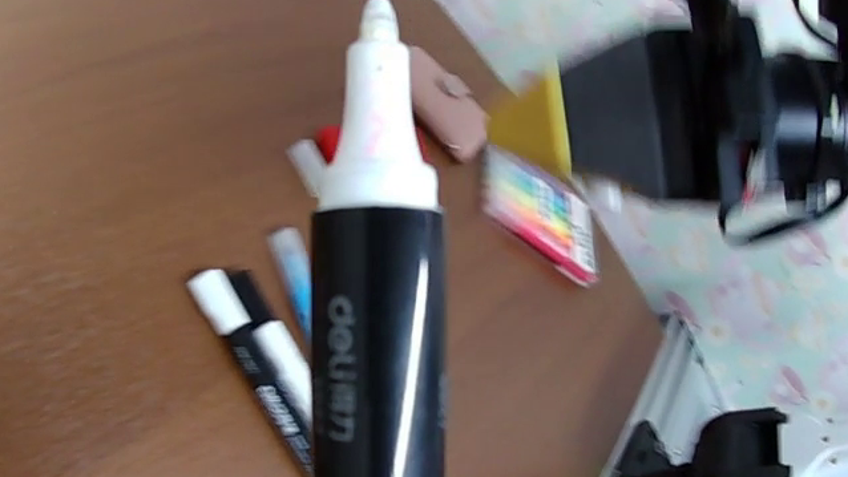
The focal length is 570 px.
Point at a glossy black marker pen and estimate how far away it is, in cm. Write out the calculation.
Location: (376, 401)
Endpoints: (311, 335), (444, 335)
Span in the image = 444 - 311 = 133 px
True span ≈ 1.3 cm
Depth = focal length · true span / span in the image = 570 · 1.3 / 133 = 5.6 cm
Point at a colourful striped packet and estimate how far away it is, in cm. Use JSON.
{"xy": [538, 217], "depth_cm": 47.4}
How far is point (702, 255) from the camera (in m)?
0.58
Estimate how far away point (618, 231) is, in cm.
63.2
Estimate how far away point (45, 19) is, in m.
0.28
